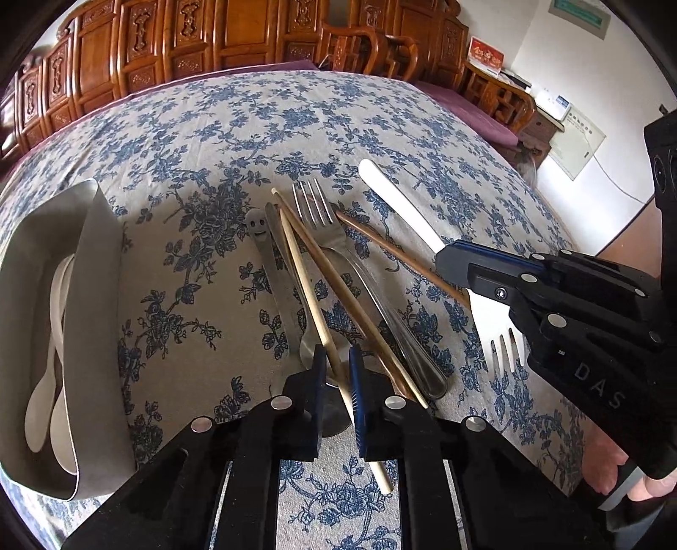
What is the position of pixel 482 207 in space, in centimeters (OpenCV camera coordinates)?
(16.4, -9.1, 25.2)

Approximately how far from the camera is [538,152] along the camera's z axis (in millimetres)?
1090

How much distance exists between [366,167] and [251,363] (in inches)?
5.27

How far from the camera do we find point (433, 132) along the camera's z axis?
13.16 inches

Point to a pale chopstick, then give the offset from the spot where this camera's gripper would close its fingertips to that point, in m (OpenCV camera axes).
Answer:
(305, 288), offset (-0.019, -0.035, 0.019)

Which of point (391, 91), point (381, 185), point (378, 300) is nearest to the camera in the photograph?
point (381, 185)

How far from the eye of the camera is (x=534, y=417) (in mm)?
141

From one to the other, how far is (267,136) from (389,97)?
0.296 meters

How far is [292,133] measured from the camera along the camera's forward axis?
258 millimetres

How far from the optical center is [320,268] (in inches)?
6.53

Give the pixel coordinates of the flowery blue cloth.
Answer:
[237,140]

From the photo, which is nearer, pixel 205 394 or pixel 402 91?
pixel 205 394

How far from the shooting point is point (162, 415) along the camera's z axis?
10.8 cm

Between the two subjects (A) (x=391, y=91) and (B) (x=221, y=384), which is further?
(A) (x=391, y=91)

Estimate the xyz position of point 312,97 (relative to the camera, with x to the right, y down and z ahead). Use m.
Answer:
(-0.040, -0.298, 0.327)

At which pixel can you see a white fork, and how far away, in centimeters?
(502,339), 10.4 centimeters

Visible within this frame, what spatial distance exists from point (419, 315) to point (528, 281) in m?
0.094

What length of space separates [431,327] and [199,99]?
0.457 metres

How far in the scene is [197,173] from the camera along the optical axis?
0.200 meters

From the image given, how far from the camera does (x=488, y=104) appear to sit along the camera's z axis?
893 millimetres

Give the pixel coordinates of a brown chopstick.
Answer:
(339, 288)
